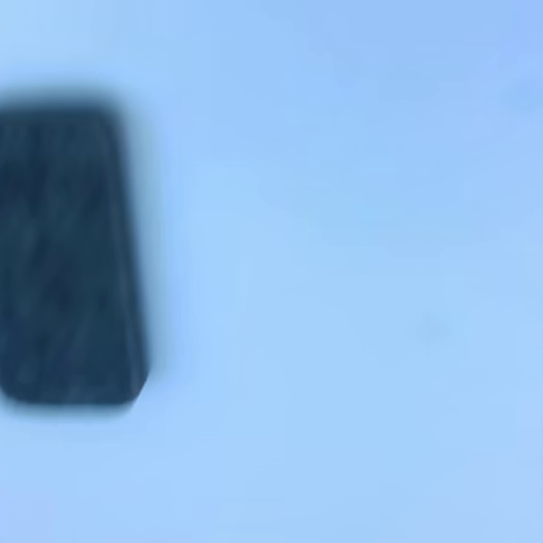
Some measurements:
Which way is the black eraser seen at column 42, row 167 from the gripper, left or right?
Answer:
left
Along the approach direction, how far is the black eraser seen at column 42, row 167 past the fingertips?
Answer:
6.7 inches
